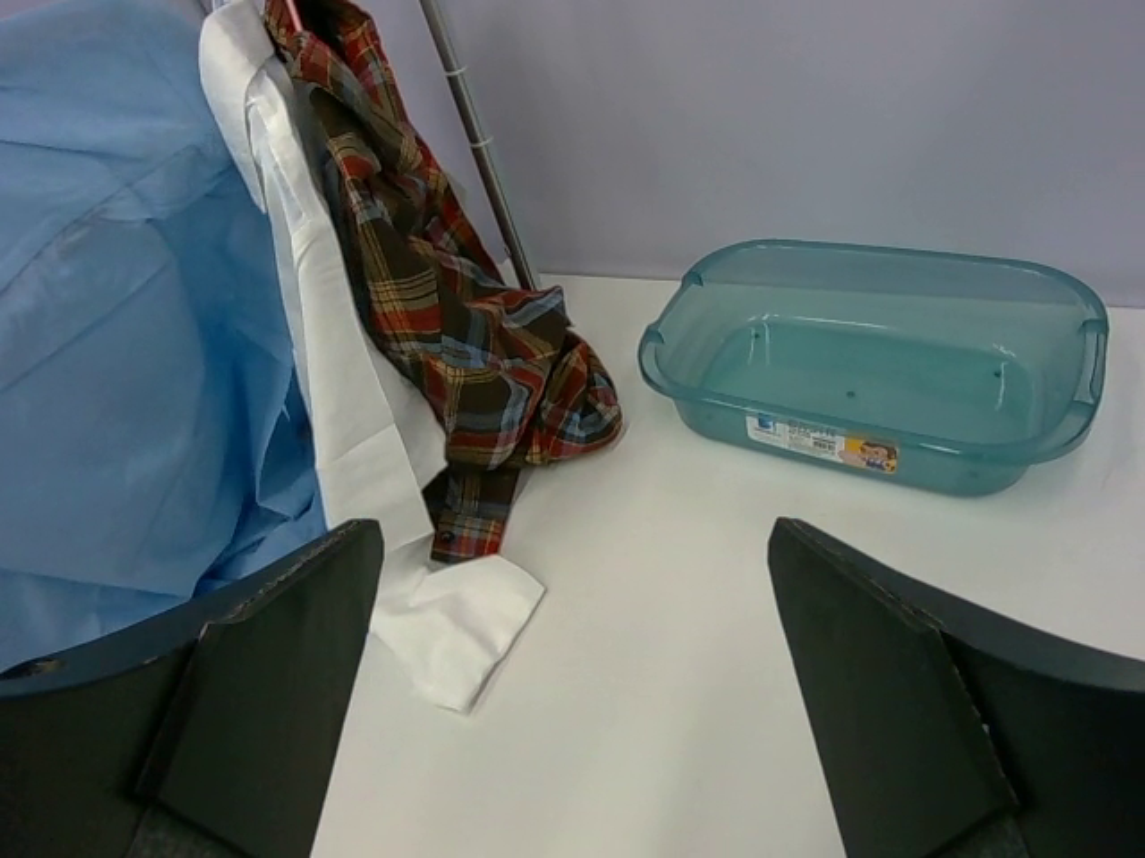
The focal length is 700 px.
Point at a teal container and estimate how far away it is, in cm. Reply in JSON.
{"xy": [877, 269], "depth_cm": 70.2}
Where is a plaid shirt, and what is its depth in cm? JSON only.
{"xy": [483, 340], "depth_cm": 57.9}
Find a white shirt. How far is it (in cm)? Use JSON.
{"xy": [331, 358], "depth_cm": 50.1}
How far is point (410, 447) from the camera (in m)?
0.577
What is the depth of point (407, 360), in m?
0.550
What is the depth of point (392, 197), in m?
0.525
